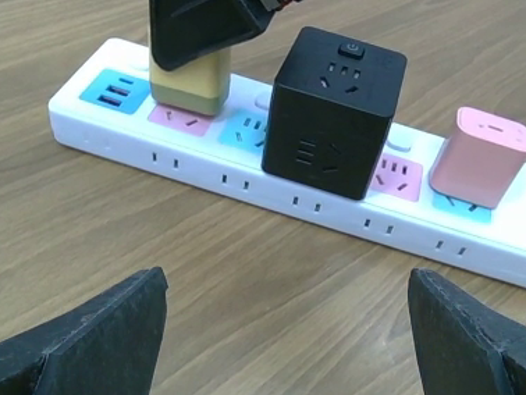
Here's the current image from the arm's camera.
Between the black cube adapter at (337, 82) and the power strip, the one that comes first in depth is the black cube adapter.
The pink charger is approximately four centimetres in width.
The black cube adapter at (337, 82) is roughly six centimetres across.
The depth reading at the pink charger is twenty-eight centimetres.
